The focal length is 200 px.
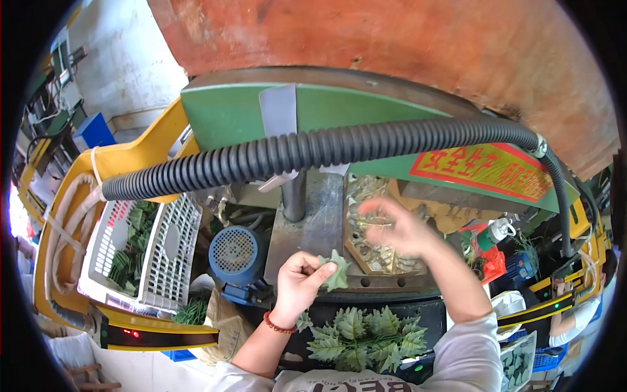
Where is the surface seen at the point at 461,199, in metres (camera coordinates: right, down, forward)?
(0.129, -0.001, 0.150)

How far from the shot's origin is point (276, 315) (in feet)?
0.894

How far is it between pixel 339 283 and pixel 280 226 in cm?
19.7

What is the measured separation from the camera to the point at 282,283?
286 mm

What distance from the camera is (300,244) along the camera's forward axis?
16.90 inches

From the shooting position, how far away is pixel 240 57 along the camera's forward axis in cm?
8.7

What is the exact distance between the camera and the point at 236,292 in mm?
621

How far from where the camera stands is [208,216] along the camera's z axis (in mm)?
915

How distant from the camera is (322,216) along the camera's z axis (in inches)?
18.71

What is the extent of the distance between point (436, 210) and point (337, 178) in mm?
391

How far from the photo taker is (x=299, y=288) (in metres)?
0.278

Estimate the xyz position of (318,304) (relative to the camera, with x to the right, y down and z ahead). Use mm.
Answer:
(-1, 246, 432)

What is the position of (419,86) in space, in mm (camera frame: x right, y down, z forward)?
(63, -71, 100)

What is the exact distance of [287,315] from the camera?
0.886 ft
